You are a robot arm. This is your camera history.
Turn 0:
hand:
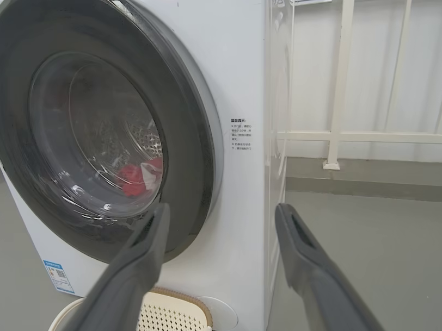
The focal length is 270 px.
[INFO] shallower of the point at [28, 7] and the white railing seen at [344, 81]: the point at [28, 7]
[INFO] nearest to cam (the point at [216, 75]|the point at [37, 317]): the point at [216, 75]
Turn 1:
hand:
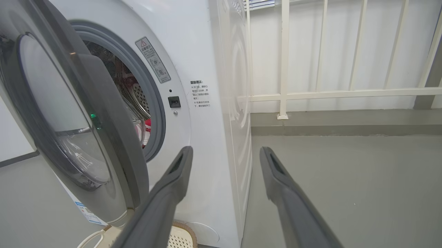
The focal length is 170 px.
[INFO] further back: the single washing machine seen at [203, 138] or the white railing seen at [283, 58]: the white railing
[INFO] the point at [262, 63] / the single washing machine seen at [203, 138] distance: 106.9 centimeters
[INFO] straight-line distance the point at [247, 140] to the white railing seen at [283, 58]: 74.1 centimeters
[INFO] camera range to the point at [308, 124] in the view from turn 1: 112.9 centimeters
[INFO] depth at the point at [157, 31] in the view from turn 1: 27.0 centimeters
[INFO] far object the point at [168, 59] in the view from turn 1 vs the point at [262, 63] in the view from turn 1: the point at [262, 63] in the view from turn 1
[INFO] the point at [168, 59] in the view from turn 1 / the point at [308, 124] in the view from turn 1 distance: 107.2 centimeters
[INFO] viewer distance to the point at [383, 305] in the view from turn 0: 66.8 centimeters
